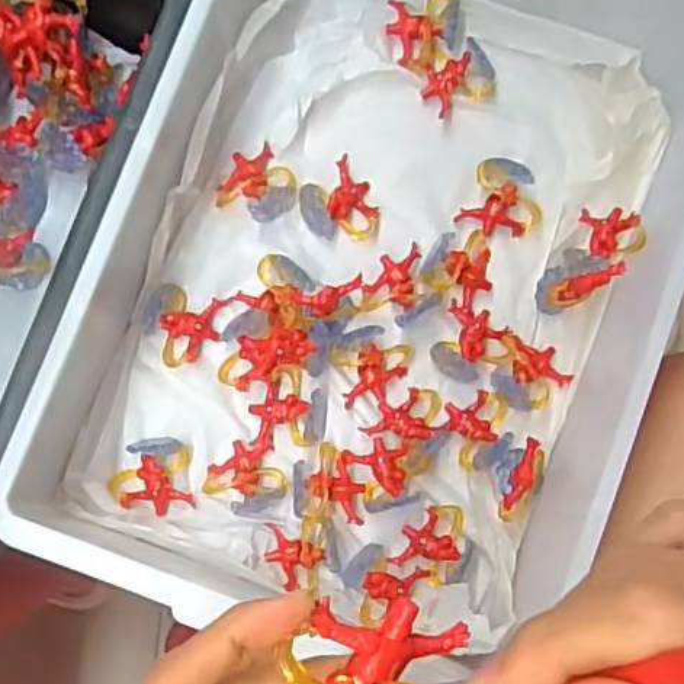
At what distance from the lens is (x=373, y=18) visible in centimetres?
65.4

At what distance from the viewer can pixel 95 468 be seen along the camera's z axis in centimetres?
54.6

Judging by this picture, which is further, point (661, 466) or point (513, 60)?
point (513, 60)

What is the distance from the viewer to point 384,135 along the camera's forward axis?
25.25 inches

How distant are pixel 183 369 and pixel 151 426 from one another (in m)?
0.046

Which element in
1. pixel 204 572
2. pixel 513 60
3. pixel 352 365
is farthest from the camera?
pixel 513 60

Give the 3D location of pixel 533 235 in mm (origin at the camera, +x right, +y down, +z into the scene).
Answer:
(141, -75, 625)

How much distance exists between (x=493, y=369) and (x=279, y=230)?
0.606ft

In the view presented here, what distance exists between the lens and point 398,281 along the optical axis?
596 millimetres

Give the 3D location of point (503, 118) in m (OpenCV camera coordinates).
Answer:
(0.120, -0.162, 0.645)

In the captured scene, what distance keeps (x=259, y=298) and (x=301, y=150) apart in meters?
0.118

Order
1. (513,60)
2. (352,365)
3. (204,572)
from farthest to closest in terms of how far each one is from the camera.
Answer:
(513,60) → (352,365) → (204,572)

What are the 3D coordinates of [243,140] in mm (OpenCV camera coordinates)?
(-72, -143, 623)

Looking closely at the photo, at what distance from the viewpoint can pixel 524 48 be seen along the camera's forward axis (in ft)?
2.122

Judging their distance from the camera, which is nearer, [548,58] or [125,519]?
[125,519]

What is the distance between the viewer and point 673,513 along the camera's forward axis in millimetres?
194

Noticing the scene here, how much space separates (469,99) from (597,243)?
0.480 ft

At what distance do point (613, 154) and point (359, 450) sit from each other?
10.94 inches

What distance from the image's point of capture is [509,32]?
647 mm

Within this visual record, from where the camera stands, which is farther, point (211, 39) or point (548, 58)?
point (548, 58)

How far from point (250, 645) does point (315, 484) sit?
34.9 cm

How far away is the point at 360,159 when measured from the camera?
634 mm

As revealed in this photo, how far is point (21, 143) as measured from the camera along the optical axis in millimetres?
592
